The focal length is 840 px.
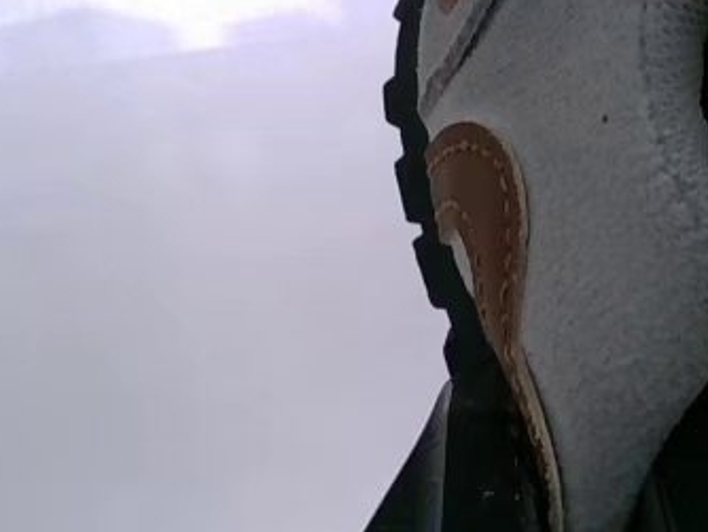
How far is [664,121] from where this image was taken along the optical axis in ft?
0.197

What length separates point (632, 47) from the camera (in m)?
0.063

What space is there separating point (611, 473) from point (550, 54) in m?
0.036

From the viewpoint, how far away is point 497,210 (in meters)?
0.074

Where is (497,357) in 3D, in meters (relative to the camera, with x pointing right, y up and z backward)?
(0.013, -0.008, -0.072)

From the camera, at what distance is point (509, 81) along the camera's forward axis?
0.077 metres

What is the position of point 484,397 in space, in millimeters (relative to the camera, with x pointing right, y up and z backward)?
(11, -11, -72)

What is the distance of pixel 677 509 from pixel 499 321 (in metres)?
0.022

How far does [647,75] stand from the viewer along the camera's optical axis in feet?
0.201

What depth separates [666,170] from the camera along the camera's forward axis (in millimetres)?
59

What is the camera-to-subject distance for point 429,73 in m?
0.094

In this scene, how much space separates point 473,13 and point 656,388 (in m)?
0.044

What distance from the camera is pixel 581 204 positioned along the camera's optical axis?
0.065 meters

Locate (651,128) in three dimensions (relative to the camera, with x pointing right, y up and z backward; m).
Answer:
(0.022, 0.010, -0.060)

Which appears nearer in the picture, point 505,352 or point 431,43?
point 505,352

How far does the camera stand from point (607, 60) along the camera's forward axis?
2.56 inches

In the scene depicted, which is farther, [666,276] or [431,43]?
[431,43]
